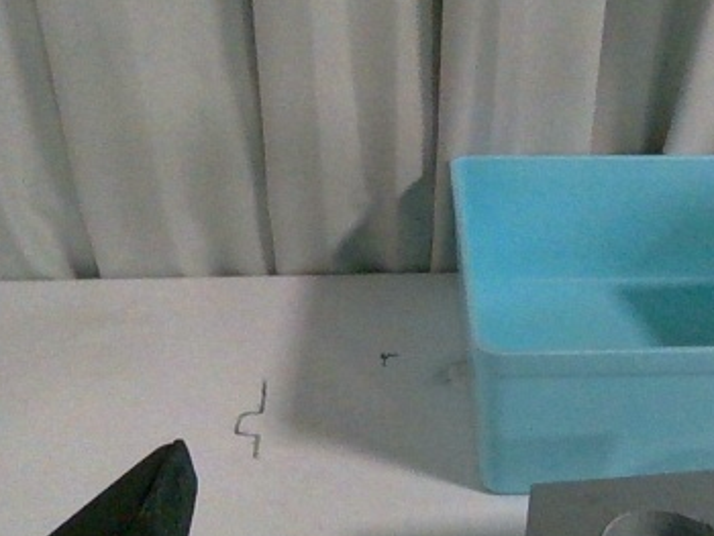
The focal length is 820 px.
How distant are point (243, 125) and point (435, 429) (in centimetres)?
24.8

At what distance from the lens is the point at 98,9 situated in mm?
524

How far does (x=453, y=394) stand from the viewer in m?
0.509

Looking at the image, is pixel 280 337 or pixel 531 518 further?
pixel 280 337

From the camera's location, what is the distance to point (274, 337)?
1.884 feet

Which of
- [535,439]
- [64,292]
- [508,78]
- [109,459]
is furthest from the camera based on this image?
[64,292]

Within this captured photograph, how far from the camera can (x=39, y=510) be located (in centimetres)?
44.7

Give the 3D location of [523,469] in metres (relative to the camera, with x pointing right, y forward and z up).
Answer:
(0.087, 0.420, -0.106)

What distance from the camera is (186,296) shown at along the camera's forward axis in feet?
2.049

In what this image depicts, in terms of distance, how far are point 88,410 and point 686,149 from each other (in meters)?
0.445

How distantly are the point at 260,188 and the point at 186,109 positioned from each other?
7.8 cm

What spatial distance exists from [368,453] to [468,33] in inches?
10.57

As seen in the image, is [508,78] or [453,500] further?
[508,78]

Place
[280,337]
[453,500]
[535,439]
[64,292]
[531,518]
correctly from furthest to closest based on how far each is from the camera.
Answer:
[64,292]
[280,337]
[453,500]
[535,439]
[531,518]

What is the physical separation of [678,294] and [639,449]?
225 mm

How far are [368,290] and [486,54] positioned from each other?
0.651 feet

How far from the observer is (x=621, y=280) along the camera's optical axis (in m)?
0.614

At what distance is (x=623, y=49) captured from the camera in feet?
1.796

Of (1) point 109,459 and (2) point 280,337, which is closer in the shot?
(1) point 109,459

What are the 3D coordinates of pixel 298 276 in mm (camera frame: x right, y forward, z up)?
(-44, 644, -7)

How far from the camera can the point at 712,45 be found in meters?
0.533

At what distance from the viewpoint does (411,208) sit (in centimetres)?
60.8

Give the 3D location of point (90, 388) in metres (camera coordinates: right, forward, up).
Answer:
(-0.169, 0.535, -0.077)
